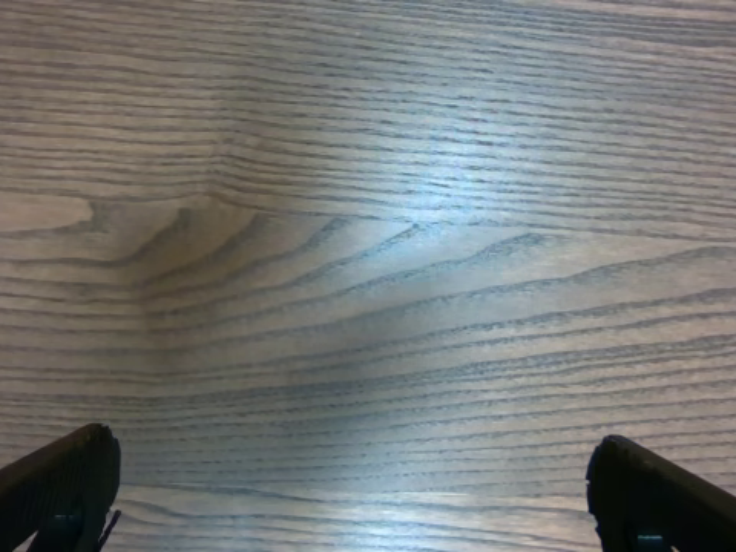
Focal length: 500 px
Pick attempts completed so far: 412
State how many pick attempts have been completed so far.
412 pick attempts have been completed so far.
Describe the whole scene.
A flat surface with a brownish-grey wood grain fills the view, with nothing resting on it between the gripper fingers. Dark gripper fingers reach in from the lower left and lower right corners. Pale, bluish light reflects off the surface near the upper middle and at the bottom.
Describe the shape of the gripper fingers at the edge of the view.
They are elongated with rounded tips, angling in from the lower corners.
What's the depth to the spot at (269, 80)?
19.7 cm
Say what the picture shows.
The picture shows an empty wood-grain surface with two dark gripper fingers at the lower corners.
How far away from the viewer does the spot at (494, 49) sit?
20.2 cm
